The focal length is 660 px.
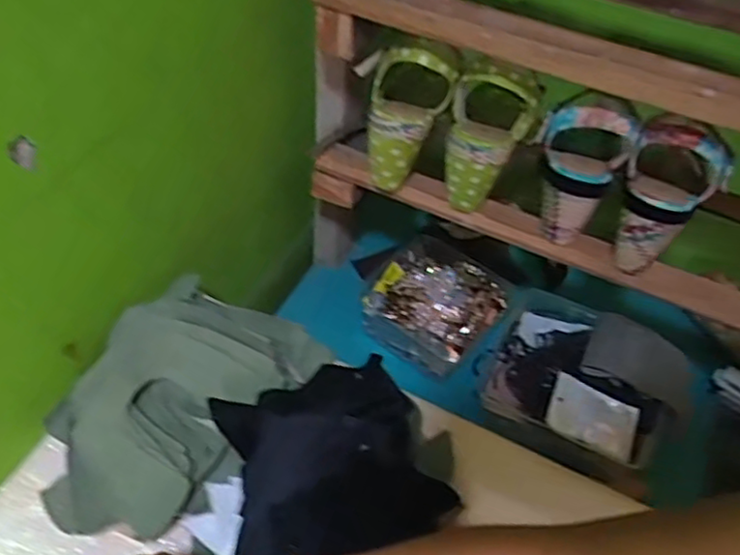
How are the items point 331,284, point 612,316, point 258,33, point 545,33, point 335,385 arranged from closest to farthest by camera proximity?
1. point 545,33
2. point 335,385
3. point 258,33
4. point 612,316
5. point 331,284

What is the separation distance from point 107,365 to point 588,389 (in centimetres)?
51.7

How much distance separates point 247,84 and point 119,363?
1.133 ft

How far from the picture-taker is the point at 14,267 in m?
0.485

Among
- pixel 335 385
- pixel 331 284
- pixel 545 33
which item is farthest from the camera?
pixel 331 284

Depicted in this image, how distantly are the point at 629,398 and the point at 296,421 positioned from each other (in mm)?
411

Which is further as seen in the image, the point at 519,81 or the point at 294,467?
the point at 519,81

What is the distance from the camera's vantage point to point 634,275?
2.128 ft

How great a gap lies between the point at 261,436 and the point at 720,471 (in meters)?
0.659

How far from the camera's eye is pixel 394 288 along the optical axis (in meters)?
0.850

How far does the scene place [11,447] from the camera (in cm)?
56.8

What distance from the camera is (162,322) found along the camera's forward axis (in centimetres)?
59.2

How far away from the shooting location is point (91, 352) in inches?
23.86

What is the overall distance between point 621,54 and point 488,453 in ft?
1.183

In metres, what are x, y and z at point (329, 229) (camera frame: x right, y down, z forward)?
(-0.056, -0.066, 0.913)

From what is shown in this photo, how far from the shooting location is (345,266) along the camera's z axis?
3.087 ft

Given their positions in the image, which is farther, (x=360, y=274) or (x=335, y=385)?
(x=360, y=274)

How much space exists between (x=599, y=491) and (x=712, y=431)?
373mm

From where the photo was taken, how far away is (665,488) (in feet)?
2.963

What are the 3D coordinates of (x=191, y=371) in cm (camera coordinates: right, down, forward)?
(-15.9, 8.4, 58.8)

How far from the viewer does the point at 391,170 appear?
0.670 m

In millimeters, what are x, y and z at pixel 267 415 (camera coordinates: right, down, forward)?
(-87, 117, 564)

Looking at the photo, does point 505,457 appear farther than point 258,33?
No
